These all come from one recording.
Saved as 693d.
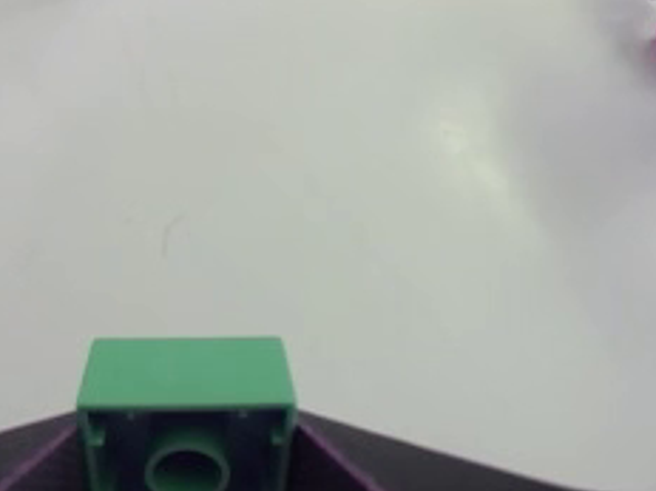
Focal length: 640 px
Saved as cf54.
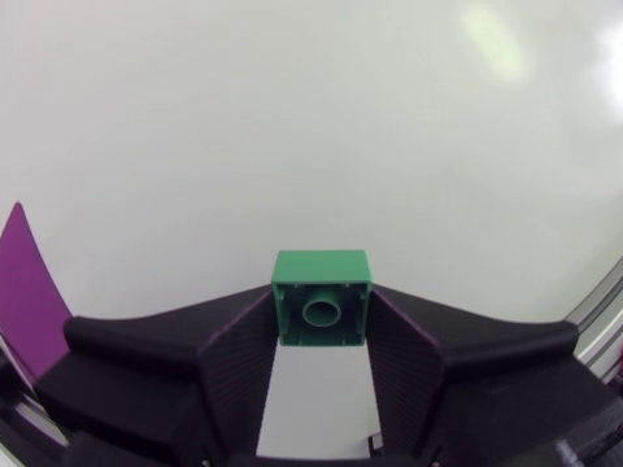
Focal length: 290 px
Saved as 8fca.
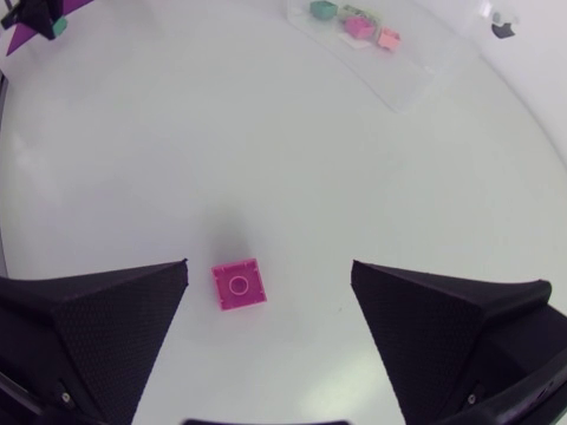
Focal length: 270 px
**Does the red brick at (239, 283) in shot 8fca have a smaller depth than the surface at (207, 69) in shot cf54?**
no

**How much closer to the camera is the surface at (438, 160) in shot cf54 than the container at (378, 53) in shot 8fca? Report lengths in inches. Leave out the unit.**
5.4

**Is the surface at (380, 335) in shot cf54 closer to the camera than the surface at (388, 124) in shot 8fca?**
yes

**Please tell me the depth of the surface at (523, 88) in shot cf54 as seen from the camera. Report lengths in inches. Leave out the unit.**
5.0

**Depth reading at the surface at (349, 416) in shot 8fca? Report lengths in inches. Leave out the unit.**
6.6

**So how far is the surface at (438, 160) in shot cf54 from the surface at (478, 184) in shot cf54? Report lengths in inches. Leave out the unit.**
1.1

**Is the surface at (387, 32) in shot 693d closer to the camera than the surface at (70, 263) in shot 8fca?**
no

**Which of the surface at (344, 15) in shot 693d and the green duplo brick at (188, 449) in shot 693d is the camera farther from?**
surface at (344, 15) in shot 693d

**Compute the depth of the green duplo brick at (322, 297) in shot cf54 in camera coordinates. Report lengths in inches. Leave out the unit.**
3.7

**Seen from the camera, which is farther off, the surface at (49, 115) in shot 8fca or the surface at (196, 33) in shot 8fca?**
surface at (196, 33) in shot 8fca

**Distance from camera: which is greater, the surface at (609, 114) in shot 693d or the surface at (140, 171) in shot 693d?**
surface at (609, 114) in shot 693d

